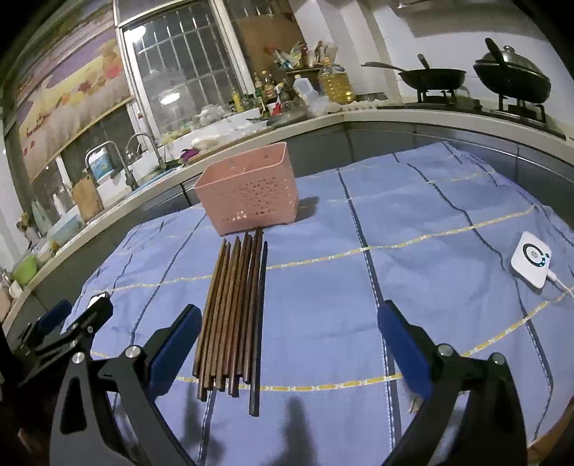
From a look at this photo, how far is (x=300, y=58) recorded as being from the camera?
3.126ft

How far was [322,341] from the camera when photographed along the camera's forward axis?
18.9cm

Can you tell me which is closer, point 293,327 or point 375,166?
point 293,327

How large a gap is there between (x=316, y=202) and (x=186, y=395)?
1.188 feet

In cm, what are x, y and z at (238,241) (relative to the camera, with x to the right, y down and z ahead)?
(-8.3, -0.7, 35.7)

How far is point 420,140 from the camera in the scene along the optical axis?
56.9 cm

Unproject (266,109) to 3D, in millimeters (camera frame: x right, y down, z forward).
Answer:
(-136, -824, 1152)

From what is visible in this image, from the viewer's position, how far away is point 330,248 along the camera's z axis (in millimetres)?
285

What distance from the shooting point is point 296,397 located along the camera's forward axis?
15.3 centimetres

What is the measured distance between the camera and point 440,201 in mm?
290

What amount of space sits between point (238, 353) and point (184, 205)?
2.357ft

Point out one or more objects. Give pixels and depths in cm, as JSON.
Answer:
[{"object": "pink perforated utensil basket", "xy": [251, 193], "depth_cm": 33.9}]

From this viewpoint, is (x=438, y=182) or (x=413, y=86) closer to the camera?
(x=438, y=182)

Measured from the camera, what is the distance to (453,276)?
185 millimetres

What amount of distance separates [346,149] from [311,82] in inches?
21.08

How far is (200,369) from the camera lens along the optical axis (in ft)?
0.619

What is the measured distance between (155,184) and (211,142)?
0.491 meters

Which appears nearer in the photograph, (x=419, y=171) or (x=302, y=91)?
(x=419, y=171)
